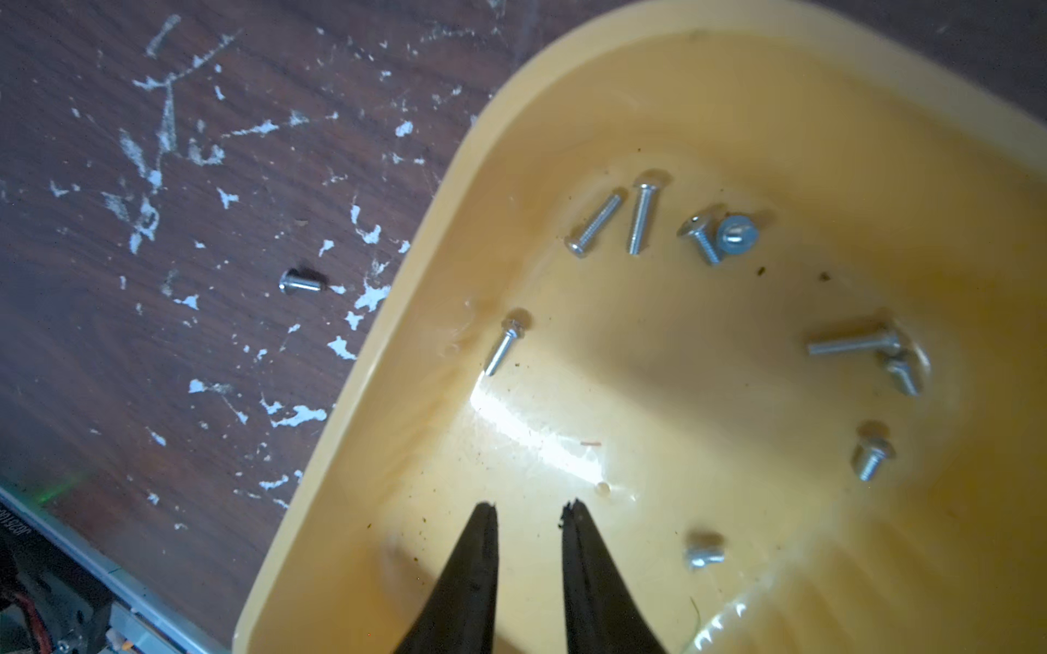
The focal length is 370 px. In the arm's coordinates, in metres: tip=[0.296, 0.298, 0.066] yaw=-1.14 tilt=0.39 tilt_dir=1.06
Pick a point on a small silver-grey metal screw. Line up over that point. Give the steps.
Small silver-grey metal screw: pixel (579, 243)
Spot straight below the gripper: (556, 435)
Error right in the image ≈ 0.007 m
Error up in the image ≈ 0.070 m
Image right, in the arm's axes = (cos(yaw), sin(yaw)) = (cos(-1.14), sin(-1.14)) = (0.418, -0.909)
Image up, in the arm's axes = (-sin(yaw), cos(yaw)) = (0.909, 0.418)
Move = error right × image right + error up × image up = 0.007 × (0.418, -0.909) + 0.070 × (0.909, 0.418) = (0.067, 0.023) m
Target = tip + move = (0.296, 0.298) + (0.067, 0.023) = (0.363, 0.321) m
Distance to move = √(0.067² + 0.023²) = 0.071 m
Lined up before the move (within 0.02 m)? 0.071 ≥ 0.02, so no
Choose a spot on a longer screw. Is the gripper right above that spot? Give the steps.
Longer screw: pixel (885, 341)
Spot straight below the gripper: (556, 435)
Error right in the image ≈ 0.105 m
Error up in the image ≈ 0.041 m
Image right, in the arm's axes = (cos(yaw), sin(yaw)) = (cos(-1.14), sin(-1.14)) = (0.418, -0.909)
Image up, in the arm's axes = (-sin(yaw), cos(yaw)) = (0.909, 0.418)
Move = error right × image right + error up × image up = 0.105 × (0.418, -0.909) + 0.041 × (0.909, 0.418) = (0.081, -0.078) m
Target = tip + move = (0.296, 0.298) + (0.081, -0.078) = (0.377, 0.220) m
Distance to move = √(0.081² + (-0.078)²) = 0.112 m
Lined up (within 0.02 m)? 0.112 ≥ 0.02, so no
